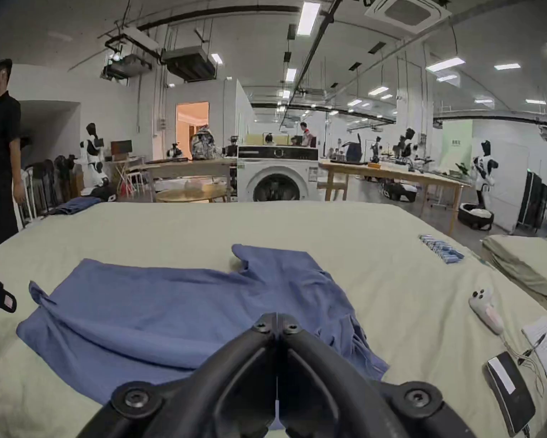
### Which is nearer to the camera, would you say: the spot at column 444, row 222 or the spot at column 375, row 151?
spot at column 444, row 222

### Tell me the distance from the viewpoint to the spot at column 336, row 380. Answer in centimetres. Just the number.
6

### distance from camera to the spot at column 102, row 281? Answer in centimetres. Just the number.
34

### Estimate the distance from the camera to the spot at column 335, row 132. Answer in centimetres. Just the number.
737

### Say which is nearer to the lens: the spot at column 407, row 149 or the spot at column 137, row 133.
spot at column 407, row 149

